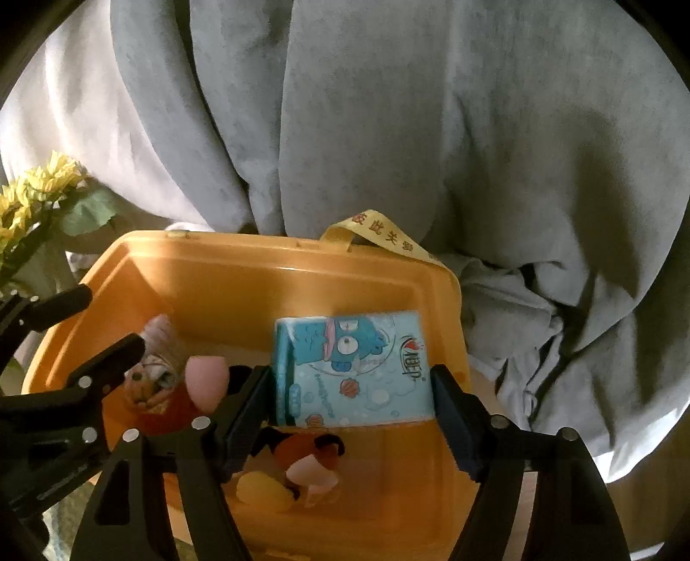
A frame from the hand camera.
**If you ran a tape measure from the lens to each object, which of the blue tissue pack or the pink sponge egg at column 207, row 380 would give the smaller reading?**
the blue tissue pack

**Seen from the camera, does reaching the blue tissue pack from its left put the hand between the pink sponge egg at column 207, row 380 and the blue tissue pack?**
yes

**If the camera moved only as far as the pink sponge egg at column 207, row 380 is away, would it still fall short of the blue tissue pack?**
no

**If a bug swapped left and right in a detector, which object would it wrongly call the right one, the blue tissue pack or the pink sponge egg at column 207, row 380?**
the pink sponge egg

